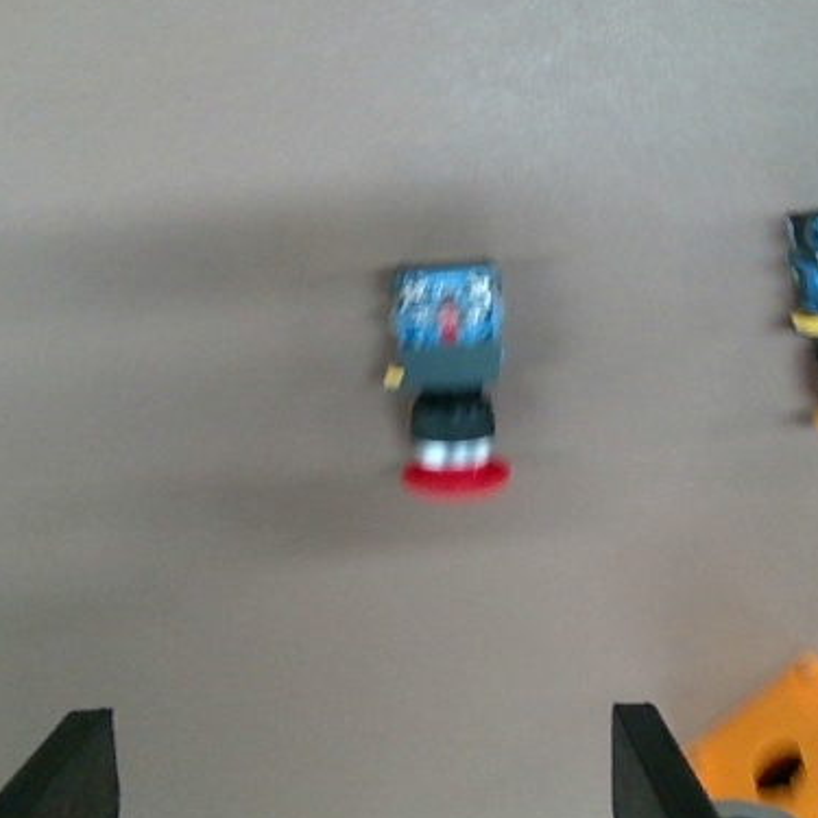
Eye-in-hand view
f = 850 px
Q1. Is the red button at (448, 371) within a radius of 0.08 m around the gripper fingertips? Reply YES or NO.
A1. NO

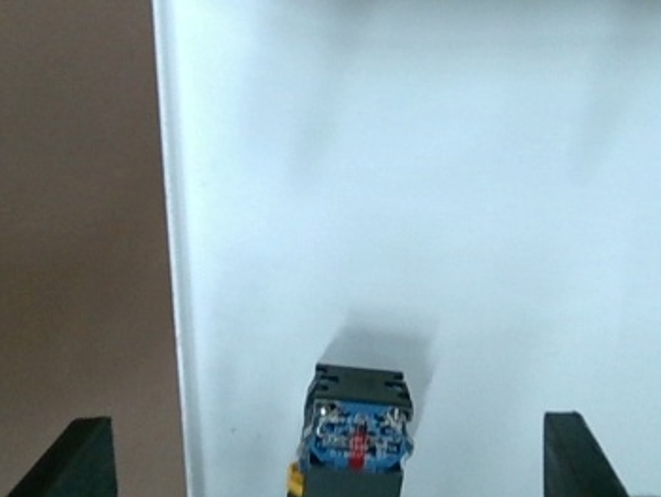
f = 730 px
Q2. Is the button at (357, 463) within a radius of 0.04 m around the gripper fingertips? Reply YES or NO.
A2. NO

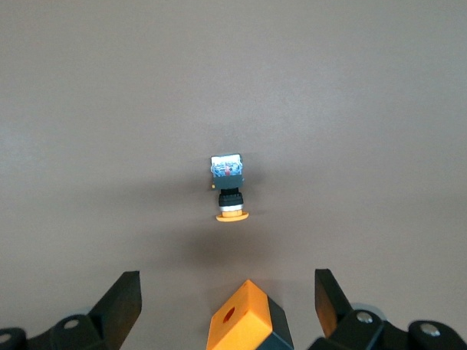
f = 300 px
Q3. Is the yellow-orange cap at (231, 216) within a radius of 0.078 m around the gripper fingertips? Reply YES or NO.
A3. NO

